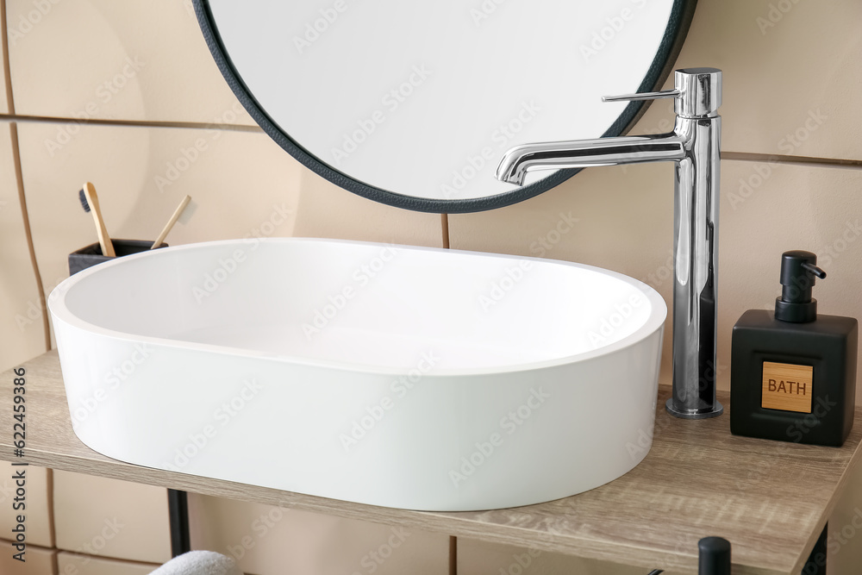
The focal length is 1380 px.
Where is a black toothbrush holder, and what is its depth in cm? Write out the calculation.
Position in the image: (98, 258)
Edges: (69, 262), (163, 241)
Apparent size = sqrt((163 - 69)**2 + (262 - 241)**2) = 96 px
True size ~ 10.4 cm
Distance from the camera = focal length * true size / apparent size = 1380 * 10.4 / 96 = 149.5 cm
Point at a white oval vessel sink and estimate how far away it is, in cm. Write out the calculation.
Position in the image: (364, 371)
Edges: (58, 346), (657, 384)
Apparent size = sqrt((657 - 58)**2 + (384 - 346)**2) = 600 px
True size ~ 50.1 cm
Distance from the camera = focal length * true size / apparent size = 1380 * 50.1 / 600 = 115.2 cm
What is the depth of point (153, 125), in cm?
152.2
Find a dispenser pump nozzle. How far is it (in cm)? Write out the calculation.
Position in the image: (797, 287)
Edges: (794, 322), (801, 250)
Apparent size = sqrt((801 - 794)**2 + (322 - 250)**2) = 72 px
True size ~ 6.2 cm
Distance from the camera = focal length * true size / apparent size = 1380 * 6.2 / 72 = 118.8 cm
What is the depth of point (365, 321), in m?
1.405
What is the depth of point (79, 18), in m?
1.512
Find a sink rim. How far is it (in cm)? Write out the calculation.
Position in the image: (353, 366)
Edges: (47, 302), (664, 319)
Apparent size = sqrt((664 - 47)**2 + (319 - 302)**2) = 617 px
True size ~ 51.4 cm
Distance from the camera = focal length * true size / apparent size = 1380 * 51.4 / 617 = 115.0 cm
